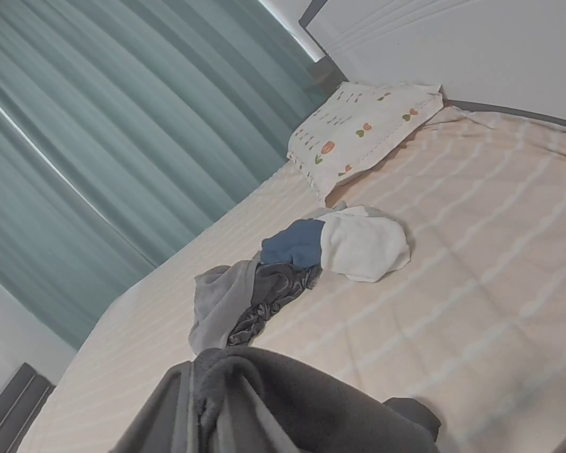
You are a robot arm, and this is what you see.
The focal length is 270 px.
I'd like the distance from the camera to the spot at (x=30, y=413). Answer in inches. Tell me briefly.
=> The camera sees the spot at (x=30, y=413) at a depth of 56.4 inches.
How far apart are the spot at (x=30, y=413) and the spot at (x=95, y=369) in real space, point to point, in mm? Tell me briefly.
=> As the crow flies, the spot at (x=30, y=413) to the spot at (x=95, y=369) is 1806 millimeters.
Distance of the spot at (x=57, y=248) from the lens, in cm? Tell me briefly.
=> The camera sees the spot at (x=57, y=248) at a depth of 170.1 centimeters.
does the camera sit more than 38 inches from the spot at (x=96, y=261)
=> Yes.
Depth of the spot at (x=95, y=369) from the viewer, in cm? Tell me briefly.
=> Relative to the camera, the spot at (x=95, y=369) sits at a depth of 88.7 centimeters.
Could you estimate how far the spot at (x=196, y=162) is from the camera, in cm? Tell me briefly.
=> From the viewpoint of this photo, the spot at (x=196, y=162) is 159.2 centimeters away.
